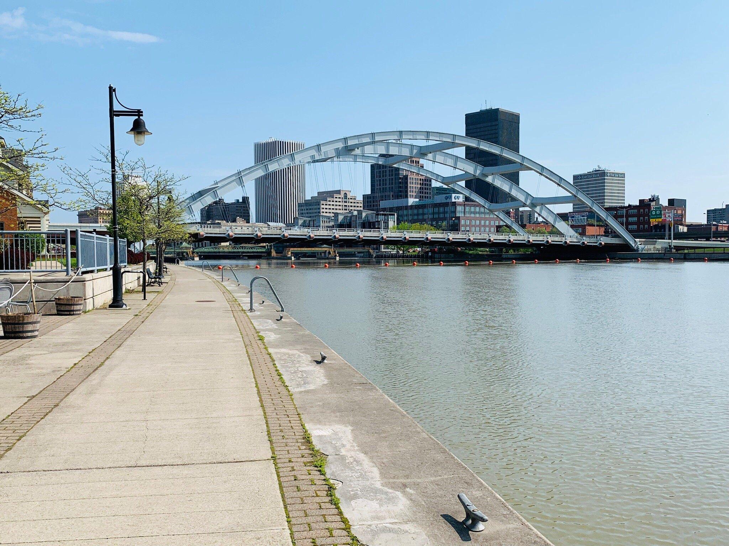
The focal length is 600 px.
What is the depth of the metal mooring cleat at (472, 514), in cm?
419.1
